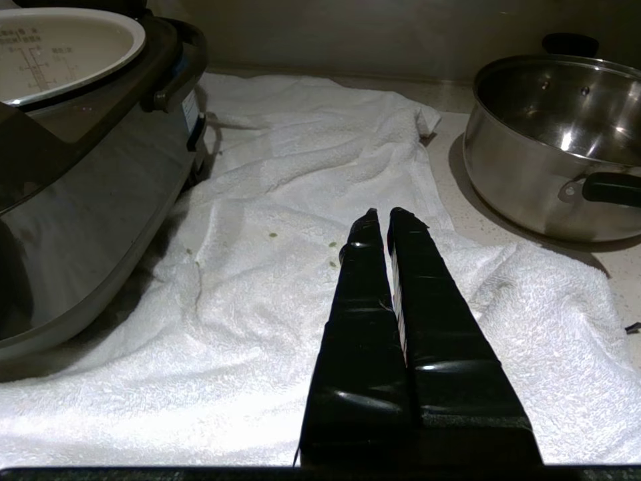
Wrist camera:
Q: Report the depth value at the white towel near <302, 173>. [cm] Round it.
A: 52
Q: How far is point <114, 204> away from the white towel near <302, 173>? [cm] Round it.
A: 23
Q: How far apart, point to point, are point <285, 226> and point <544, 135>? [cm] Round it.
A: 37
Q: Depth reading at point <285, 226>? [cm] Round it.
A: 45
